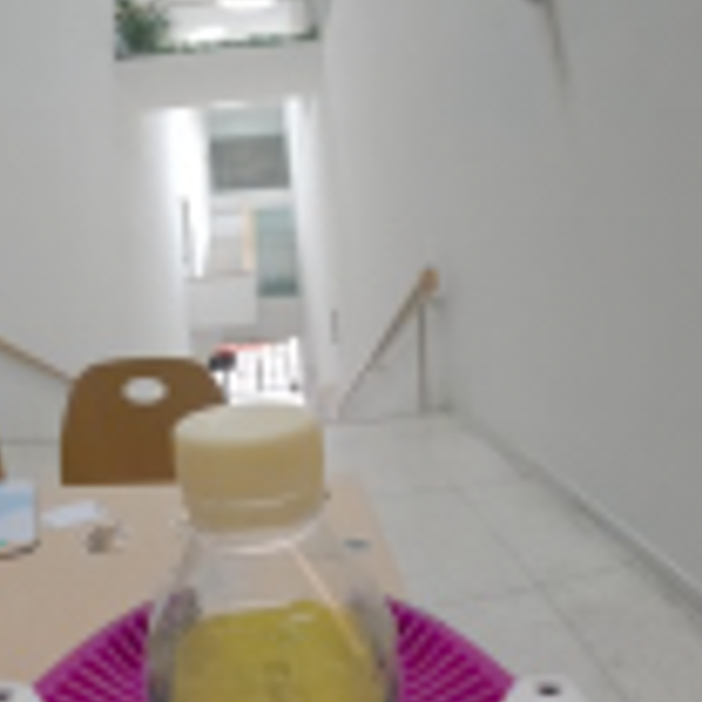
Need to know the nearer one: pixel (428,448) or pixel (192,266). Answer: pixel (428,448)
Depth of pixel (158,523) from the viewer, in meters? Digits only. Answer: 0.48
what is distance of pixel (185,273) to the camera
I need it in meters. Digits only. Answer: 6.55
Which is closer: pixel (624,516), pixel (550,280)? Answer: pixel (624,516)
